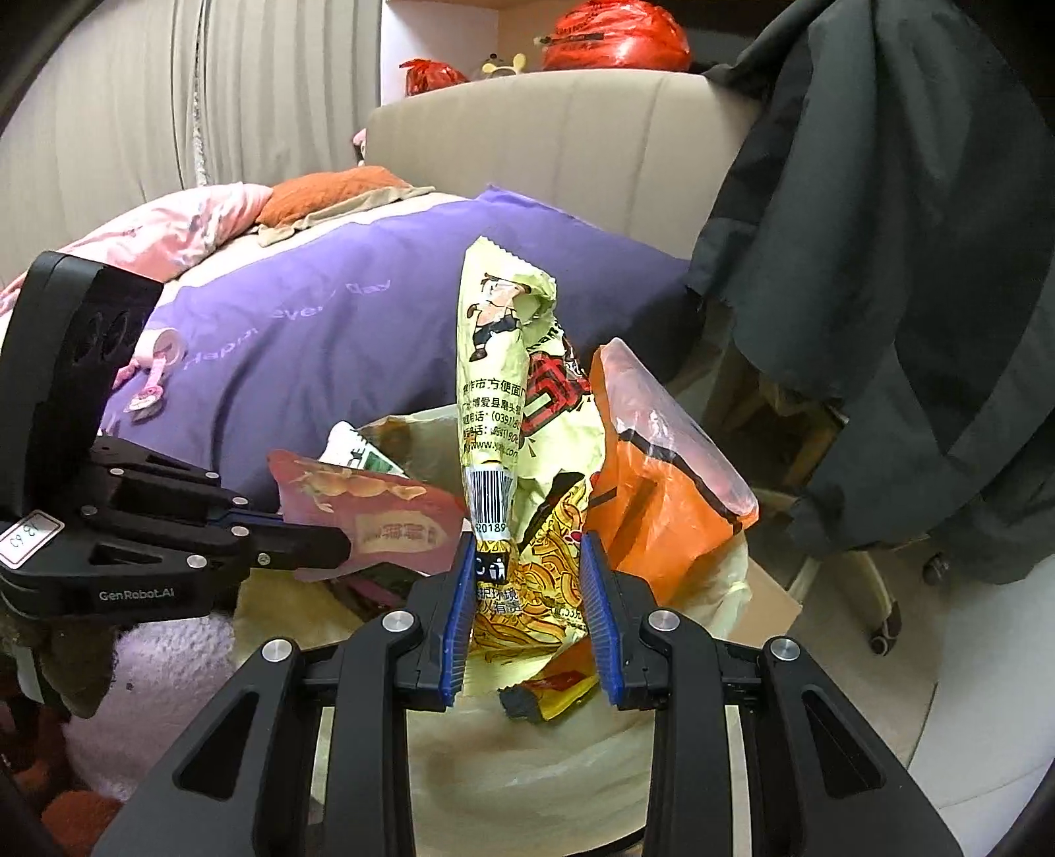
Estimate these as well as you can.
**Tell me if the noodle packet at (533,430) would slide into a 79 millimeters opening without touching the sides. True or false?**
True

